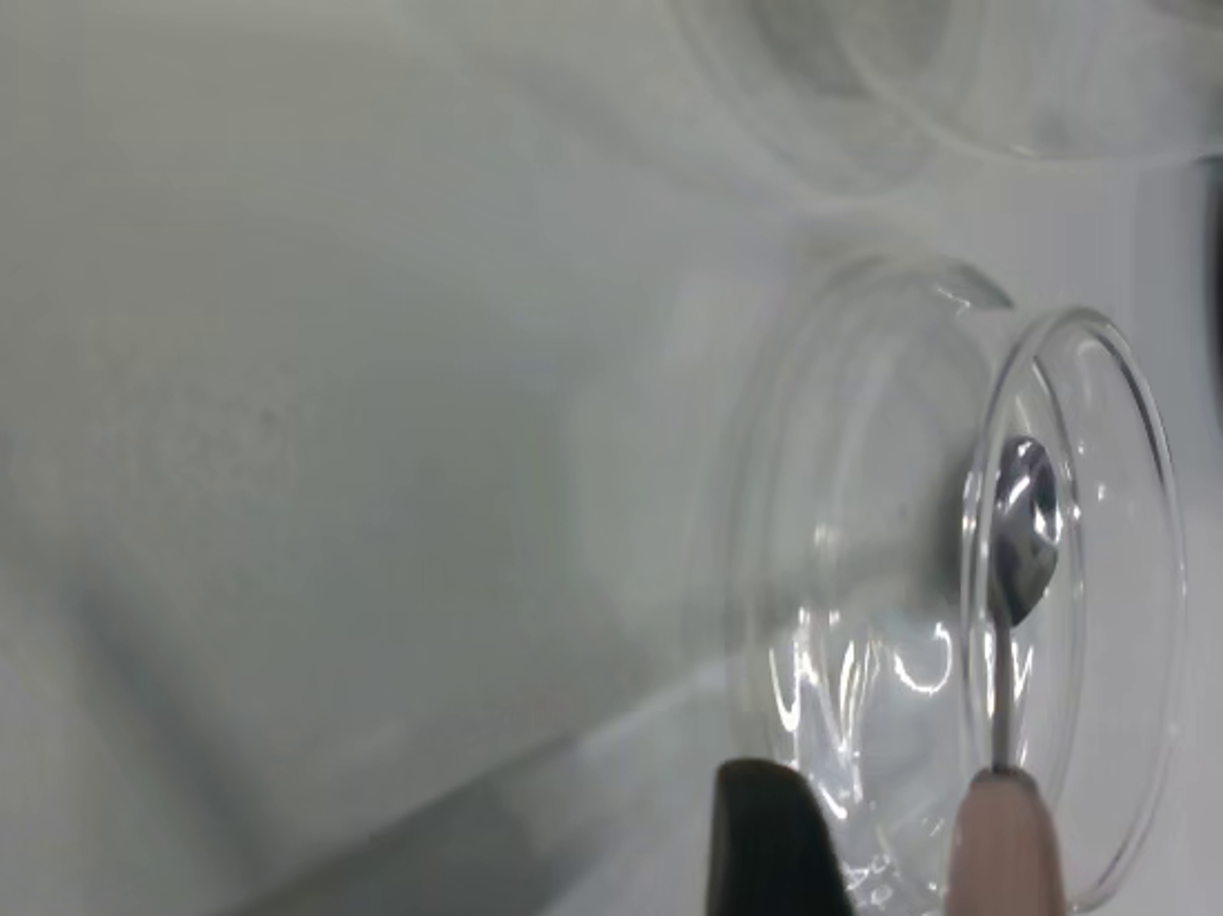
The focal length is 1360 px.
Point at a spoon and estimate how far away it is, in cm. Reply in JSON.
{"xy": [1028, 523], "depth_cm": 21.7}
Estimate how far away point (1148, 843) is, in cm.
27.4
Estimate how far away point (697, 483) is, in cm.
14.9
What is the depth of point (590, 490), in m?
0.134
